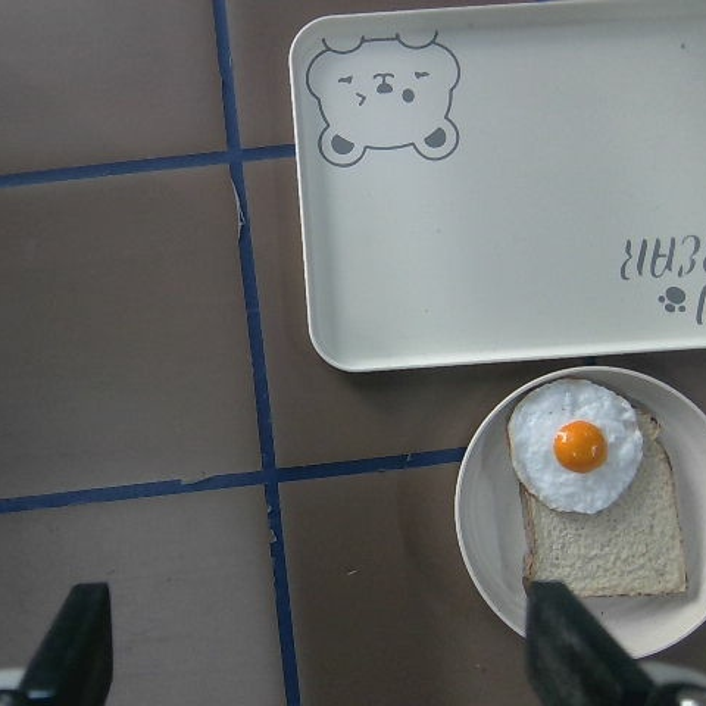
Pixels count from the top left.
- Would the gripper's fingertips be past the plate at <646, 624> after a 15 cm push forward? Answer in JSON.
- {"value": false}
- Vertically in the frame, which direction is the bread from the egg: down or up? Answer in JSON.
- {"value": "down"}
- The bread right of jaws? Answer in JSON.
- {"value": true}
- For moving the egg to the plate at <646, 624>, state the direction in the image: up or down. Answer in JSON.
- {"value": "down"}
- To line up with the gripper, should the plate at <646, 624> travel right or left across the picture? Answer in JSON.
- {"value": "left"}
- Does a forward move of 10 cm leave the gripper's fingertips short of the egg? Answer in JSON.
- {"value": true}
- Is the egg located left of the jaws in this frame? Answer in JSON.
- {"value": false}
